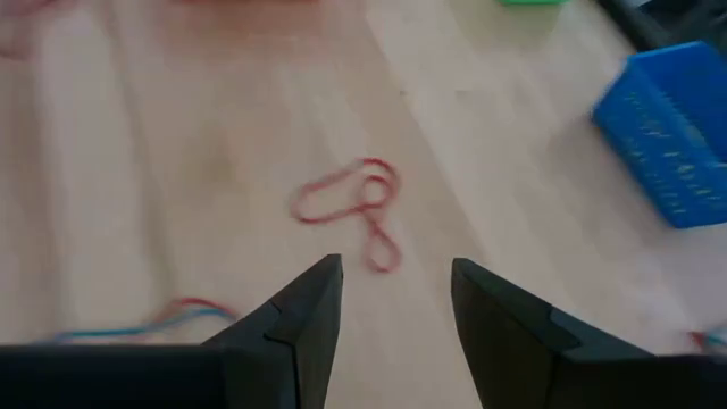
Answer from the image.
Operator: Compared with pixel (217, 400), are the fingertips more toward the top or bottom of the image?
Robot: top
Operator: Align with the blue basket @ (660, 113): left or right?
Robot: right
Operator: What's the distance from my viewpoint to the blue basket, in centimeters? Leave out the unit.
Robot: 27.8
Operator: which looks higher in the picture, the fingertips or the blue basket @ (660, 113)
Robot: the blue basket @ (660, 113)
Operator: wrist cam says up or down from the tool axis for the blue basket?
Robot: up
